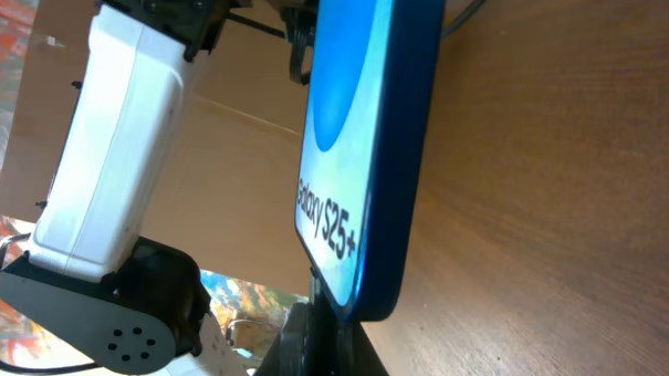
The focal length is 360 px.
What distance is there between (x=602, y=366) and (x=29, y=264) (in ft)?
1.327

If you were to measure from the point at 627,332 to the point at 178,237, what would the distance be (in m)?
0.875

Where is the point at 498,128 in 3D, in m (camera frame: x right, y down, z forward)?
(0.203, -0.073, 0.447)

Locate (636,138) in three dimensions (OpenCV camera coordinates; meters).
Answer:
(0.237, -0.039, 0.282)

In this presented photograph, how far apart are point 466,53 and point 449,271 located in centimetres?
35.8

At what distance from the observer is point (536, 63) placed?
0.418 meters

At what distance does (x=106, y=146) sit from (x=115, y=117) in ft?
0.065

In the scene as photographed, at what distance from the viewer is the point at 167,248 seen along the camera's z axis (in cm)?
32.3

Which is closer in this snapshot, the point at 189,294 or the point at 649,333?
the point at 649,333

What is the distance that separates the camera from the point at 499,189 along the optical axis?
1.346ft

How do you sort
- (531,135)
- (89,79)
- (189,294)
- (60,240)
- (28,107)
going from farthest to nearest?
(28,107), (531,135), (189,294), (60,240), (89,79)

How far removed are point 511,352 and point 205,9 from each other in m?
0.369

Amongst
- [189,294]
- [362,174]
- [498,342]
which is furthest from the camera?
[498,342]

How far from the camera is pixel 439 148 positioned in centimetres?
56.9

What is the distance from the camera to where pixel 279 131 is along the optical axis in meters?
0.863

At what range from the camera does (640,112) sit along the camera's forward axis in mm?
286

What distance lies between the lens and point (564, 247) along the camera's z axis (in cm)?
31.0

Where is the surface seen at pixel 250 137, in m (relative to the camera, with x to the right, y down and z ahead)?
(-0.201, -0.120, 0.857)

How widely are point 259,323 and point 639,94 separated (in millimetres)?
2694

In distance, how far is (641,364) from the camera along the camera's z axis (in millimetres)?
233

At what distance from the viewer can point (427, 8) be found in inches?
1.91

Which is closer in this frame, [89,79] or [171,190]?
[89,79]

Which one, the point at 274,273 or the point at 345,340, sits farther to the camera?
the point at 274,273
